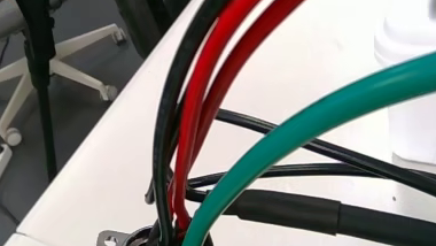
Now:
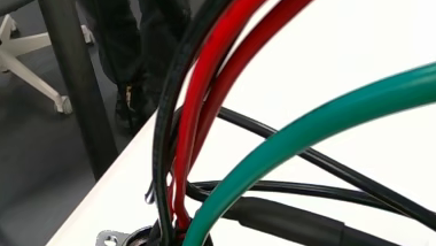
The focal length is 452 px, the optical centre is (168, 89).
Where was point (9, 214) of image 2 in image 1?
hidden
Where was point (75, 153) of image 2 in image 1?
hidden
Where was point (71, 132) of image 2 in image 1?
hidden
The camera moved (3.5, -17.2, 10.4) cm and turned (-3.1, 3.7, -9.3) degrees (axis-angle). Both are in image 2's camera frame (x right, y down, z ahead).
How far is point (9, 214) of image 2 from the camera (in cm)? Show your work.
Match in image 1: hidden, so can't triangulate
Depth ≈ 124.9 cm
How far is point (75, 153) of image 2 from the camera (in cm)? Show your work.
Match in image 1: hidden, so can't triangulate
Depth ≈ 138.7 cm
